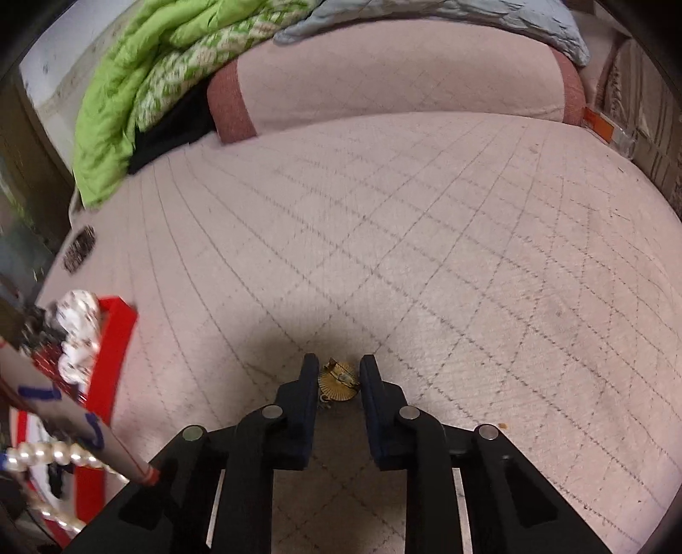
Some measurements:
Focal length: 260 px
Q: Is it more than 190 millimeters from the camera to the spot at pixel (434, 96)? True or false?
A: true
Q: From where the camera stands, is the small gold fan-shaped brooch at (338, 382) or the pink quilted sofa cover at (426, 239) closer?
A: small gold fan-shaped brooch
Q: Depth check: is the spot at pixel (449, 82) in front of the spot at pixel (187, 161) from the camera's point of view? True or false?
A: true
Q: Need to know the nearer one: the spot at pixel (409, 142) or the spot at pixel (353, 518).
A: spot at pixel (353, 518)
